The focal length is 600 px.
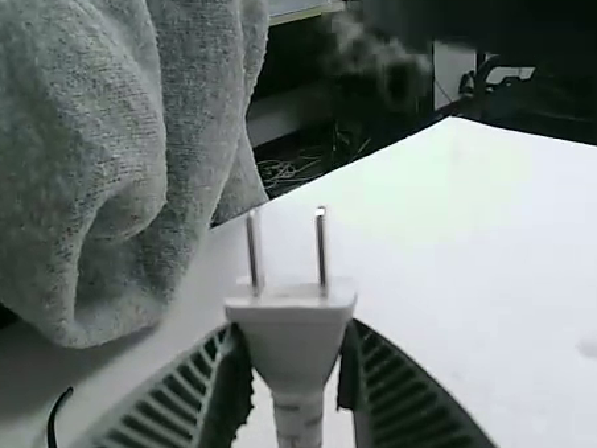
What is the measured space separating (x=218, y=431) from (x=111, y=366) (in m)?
0.274

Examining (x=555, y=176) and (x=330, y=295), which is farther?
(x=555, y=176)

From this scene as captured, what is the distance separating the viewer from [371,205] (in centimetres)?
48.8

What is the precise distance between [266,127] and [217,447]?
7.628 feet

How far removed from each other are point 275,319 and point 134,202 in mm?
240

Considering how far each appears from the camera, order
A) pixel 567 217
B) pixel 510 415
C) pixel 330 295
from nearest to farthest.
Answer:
pixel 330 295
pixel 510 415
pixel 567 217

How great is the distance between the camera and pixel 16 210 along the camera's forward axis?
0.312 meters

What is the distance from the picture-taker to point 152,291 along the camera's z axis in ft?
1.265

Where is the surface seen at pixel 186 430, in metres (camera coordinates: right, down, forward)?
(-0.018, 0.032, 0.095)

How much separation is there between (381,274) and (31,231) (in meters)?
0.222

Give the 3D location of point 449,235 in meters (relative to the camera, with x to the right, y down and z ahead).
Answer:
(0.111, 0.009, 0.443)

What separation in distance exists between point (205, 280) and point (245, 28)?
181 mm

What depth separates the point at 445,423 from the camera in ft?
0.314

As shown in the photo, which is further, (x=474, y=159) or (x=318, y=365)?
(x=474, y=159)

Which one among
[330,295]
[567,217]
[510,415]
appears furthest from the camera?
[567,217]

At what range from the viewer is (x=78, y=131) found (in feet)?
1.023

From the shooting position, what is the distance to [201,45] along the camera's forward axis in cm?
39.4

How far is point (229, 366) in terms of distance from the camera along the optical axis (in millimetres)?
111

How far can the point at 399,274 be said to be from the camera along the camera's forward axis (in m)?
0.410

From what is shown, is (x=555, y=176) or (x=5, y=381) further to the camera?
(x=555, y=176)

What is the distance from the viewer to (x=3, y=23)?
30.9 centimetres

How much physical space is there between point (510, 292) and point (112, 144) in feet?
0.840

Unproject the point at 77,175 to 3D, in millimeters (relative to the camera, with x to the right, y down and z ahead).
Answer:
(-116, -26, 312)
